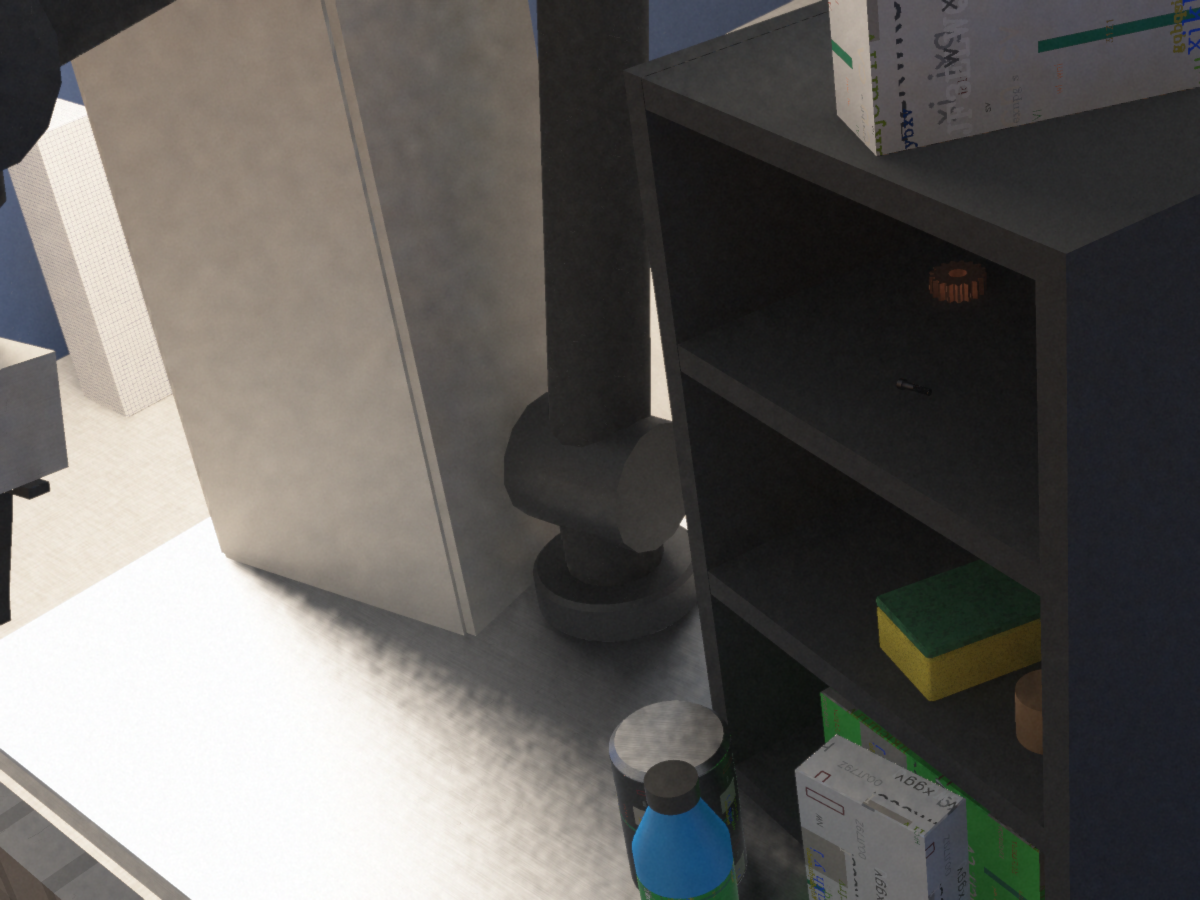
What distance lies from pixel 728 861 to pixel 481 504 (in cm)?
43.0

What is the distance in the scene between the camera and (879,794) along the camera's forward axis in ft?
3.062

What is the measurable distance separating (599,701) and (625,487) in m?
0.156

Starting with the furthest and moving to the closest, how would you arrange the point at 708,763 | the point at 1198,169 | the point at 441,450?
1. the point at 441,450
2. the point at 708,763
3. the point at 1198,169

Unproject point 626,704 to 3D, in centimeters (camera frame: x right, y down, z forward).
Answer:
(1.9, 18.2, 127.9)

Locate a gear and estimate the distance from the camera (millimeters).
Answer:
(958, 281), 1012 millimeters

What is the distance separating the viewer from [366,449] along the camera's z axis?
132.6 centimetres

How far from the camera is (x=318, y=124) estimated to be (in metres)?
1.176

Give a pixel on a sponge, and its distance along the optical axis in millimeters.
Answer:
(960, 628), 961 millimeters

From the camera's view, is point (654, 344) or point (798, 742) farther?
point (654, 344)

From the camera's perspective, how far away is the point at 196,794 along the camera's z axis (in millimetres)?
1261

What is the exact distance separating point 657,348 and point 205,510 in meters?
0.896

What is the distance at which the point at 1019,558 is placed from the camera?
2.649 feet

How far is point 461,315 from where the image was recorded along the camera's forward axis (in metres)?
1.281

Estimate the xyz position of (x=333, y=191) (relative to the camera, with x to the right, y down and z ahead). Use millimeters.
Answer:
(-179, -173, 1201)

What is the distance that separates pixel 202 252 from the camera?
4.326 feet

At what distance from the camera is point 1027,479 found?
0.854m

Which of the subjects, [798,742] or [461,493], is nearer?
[798,742]

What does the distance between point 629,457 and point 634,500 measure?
0.117ft
